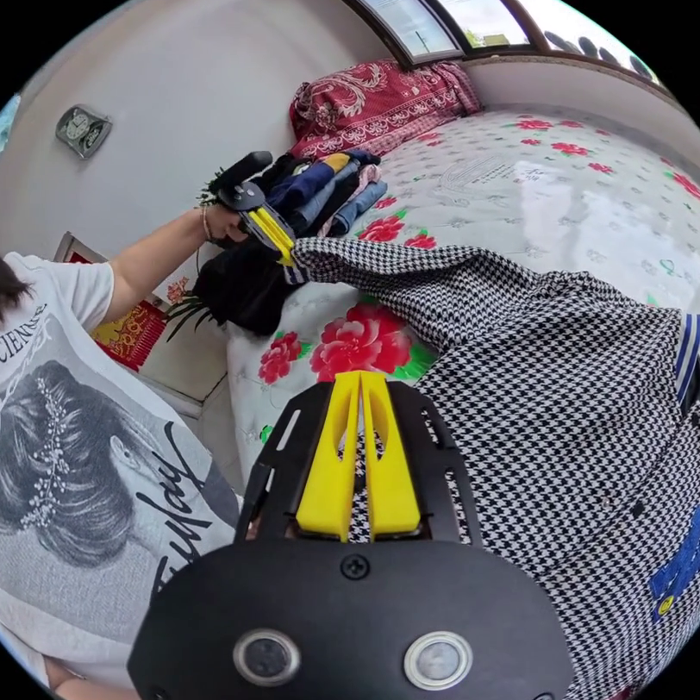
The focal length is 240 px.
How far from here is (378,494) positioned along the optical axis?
0.062 m

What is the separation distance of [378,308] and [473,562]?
0.381 m

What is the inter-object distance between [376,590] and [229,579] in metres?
0.033

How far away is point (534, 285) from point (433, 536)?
1.076 ft

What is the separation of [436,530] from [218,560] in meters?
0.056

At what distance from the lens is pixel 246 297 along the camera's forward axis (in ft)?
1.993

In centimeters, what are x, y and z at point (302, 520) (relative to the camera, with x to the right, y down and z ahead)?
(-1.3, 4.6, 5.5)

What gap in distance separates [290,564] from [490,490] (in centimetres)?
21.9

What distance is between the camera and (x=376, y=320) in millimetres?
386

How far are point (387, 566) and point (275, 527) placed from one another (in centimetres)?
3.2

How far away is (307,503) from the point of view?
60 mm

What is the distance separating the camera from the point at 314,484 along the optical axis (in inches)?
2.58

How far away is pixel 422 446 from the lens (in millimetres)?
76

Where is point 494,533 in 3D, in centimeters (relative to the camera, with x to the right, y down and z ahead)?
(13.4, 16.1, 15.8)

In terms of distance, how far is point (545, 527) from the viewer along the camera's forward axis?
0.137 m

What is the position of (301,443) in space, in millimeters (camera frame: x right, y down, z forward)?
(-17, 32, 79)

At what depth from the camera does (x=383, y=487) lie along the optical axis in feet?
0.209

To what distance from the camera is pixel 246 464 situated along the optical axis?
1.161 feet
